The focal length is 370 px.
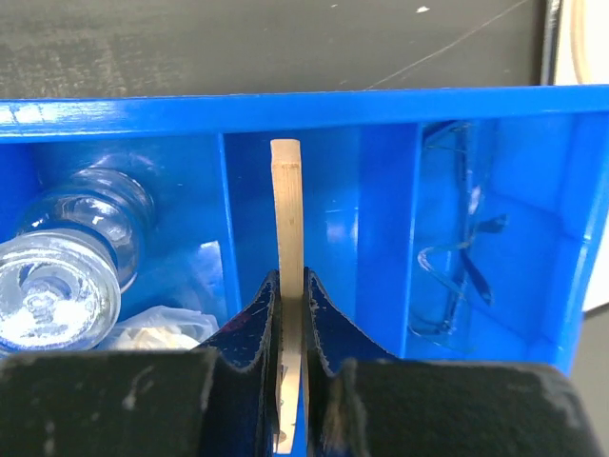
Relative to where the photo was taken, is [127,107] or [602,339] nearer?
[127,107]

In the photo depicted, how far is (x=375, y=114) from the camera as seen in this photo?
0.123 m

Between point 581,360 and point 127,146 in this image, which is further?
point 581,360

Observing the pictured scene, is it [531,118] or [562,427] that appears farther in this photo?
[531,118]

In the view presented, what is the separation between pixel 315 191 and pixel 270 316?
0.123 meters

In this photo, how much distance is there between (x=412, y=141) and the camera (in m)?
0.162

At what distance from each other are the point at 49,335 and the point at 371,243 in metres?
0.158

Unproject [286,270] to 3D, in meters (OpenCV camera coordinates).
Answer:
(-0.005, 0.012, 0.113)

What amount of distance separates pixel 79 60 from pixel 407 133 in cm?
15.0

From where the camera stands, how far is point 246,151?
0.636ft

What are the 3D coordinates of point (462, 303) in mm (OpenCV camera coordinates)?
(113, 51, 264)

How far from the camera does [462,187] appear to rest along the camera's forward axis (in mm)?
240

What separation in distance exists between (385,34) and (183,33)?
105 millimetres

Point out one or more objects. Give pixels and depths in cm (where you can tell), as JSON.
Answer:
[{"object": "glass bottle", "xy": [67, 248]}, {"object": "thin wooden stick", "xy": [285, 219], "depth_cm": 10.5}]

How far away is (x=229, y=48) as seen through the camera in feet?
0.591

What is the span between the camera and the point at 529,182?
0.652 ft

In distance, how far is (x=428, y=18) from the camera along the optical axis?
0.669ft

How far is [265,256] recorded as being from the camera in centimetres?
21.7
